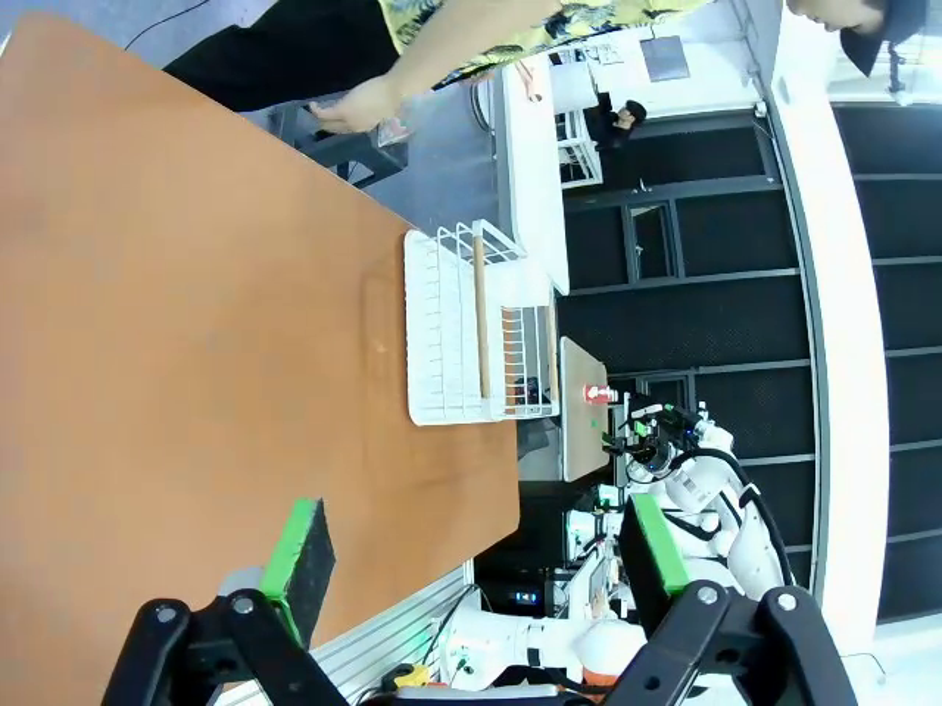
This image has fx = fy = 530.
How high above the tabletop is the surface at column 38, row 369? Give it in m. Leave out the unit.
0.000

